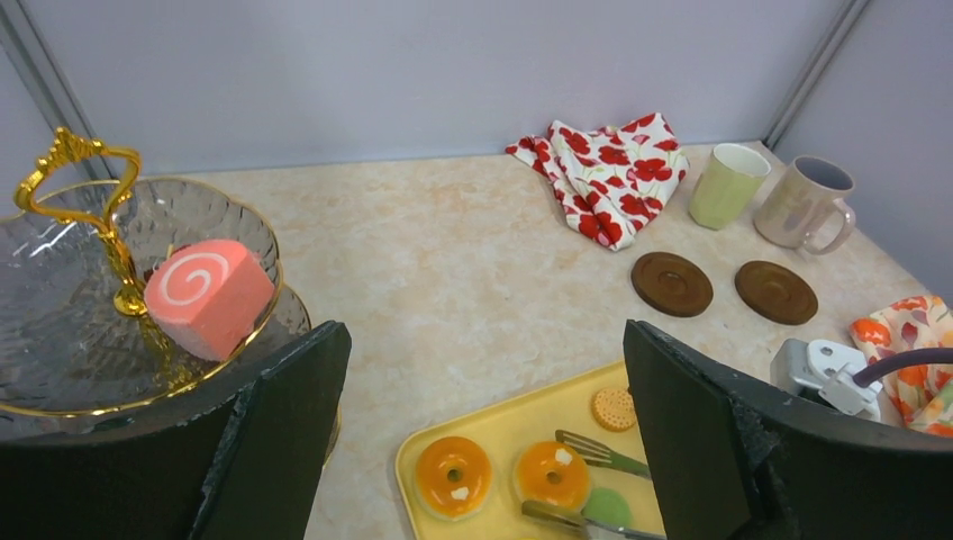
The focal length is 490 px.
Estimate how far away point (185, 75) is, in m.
0.63
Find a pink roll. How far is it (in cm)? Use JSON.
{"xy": [209, 289], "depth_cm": 24.7}
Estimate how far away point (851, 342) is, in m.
0.63
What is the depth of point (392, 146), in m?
0.79
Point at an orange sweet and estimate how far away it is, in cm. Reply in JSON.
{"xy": [454, 469], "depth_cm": 42.8}
